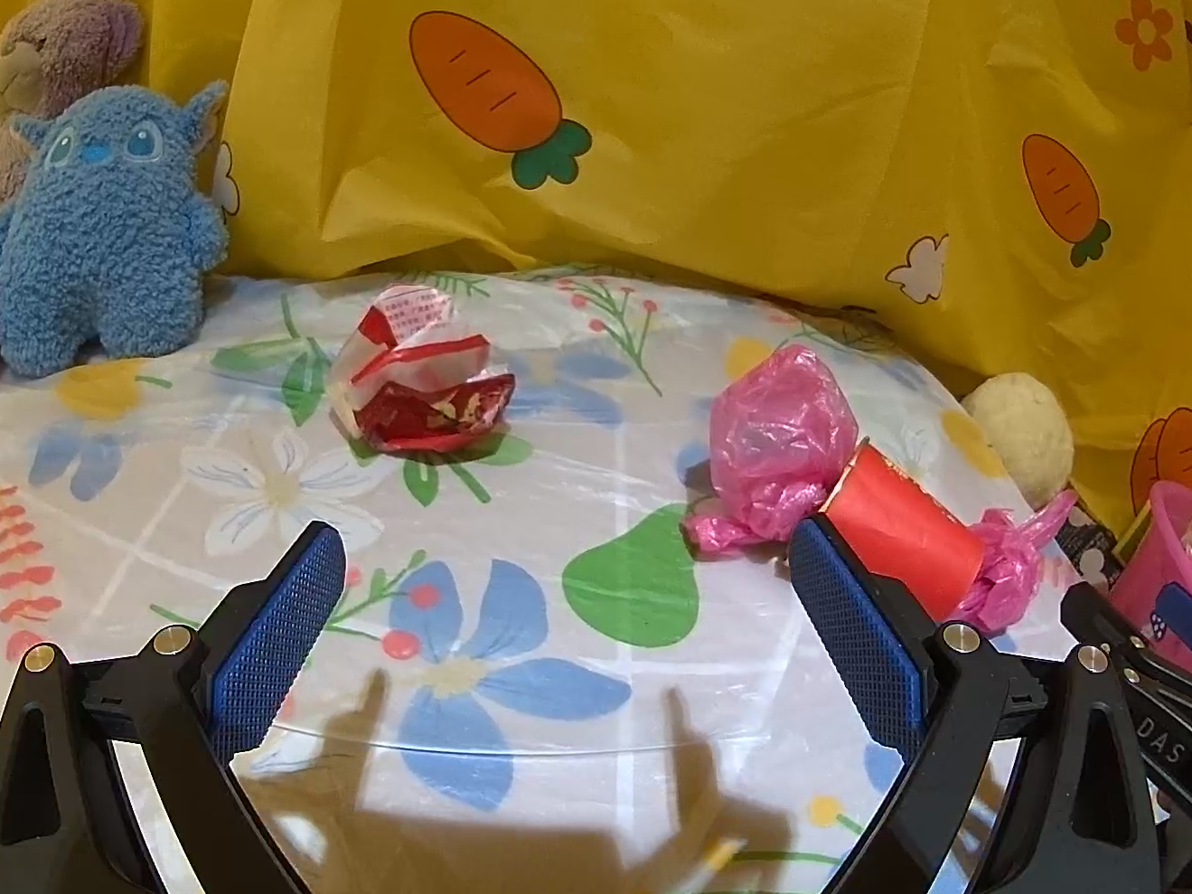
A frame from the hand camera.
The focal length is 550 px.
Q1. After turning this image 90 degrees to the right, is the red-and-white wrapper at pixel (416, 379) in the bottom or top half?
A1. top

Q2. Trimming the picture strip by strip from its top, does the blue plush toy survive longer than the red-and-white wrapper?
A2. no

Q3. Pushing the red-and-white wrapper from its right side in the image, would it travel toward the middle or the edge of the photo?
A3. the edge

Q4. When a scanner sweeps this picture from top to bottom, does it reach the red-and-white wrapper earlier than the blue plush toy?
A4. no

